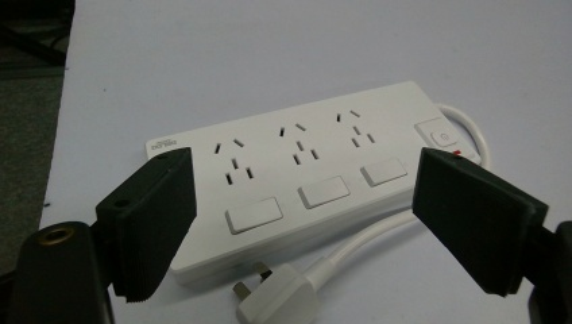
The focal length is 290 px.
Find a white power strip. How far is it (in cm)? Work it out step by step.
Location: (306, 166)
Opposite edges: (300, 106), (330, 232)
Span in pixels = sqrt((330 - 300)^2 + (232 - 106)^2) = 130 px
Physical span ≈ 9.1 cm
Depth = focal length * physical span / span in pixels = 290 * 9.1 / 130 = 20.3 cm
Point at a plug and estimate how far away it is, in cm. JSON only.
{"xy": [282, 301], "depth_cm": 13.0}
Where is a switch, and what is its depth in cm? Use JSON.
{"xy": [320, 192], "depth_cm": 17.5}
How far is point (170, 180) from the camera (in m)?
0.085
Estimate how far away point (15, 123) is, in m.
1.003
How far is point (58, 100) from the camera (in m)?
1.076
